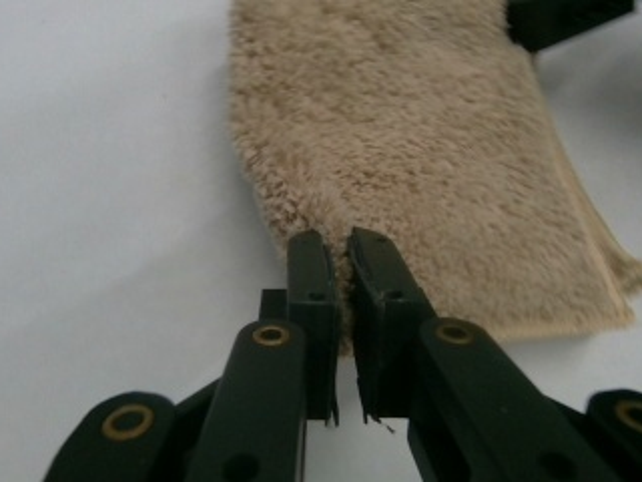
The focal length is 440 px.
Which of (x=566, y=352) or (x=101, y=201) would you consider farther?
(x=566, y=352)

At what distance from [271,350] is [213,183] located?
0.091 meters

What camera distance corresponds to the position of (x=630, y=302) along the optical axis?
172mm

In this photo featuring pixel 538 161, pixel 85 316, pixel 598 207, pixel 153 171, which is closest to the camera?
pixel 85 316

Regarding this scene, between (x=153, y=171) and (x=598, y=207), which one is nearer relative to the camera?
(x=153, y=171)

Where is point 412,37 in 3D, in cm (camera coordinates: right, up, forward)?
(3.5, 8.0, 17.3)

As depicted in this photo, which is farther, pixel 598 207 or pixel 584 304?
pixel 598 207

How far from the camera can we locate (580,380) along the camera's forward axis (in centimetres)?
15.2

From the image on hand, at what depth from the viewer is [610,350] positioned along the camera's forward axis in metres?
0.160

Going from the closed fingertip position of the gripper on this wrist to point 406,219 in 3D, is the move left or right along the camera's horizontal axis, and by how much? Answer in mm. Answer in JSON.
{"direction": "right", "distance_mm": 23}

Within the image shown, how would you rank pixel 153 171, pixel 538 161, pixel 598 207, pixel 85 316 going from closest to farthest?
pixel 85 316
pixel 153 171
pixel 538 161
pixel 598 207

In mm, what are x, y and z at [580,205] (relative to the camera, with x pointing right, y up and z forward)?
(92, 12, 160)

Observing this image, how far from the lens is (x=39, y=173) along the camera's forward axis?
13.0 cm

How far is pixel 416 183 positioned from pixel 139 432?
109 mm

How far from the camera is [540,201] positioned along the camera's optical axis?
150 mm

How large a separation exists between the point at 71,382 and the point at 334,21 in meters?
0.151

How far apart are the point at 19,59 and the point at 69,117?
0.099 ft

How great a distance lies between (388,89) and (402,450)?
0.393 ft

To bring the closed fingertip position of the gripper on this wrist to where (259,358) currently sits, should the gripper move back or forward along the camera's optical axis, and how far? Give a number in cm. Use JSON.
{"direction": "back", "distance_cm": 4.9}

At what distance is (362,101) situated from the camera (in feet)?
0.500

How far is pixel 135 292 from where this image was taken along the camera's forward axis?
12.4cm

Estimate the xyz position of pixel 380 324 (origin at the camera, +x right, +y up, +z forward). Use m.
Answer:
(0.010, -0.014, 0.076)

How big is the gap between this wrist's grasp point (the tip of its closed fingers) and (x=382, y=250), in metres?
0.022

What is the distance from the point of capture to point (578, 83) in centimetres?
21.9

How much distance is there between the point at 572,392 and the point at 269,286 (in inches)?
4.19

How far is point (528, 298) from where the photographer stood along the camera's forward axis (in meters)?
0.127

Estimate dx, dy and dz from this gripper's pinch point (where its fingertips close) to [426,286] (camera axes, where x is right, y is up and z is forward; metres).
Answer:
(0.026, -0.005, 0.005)
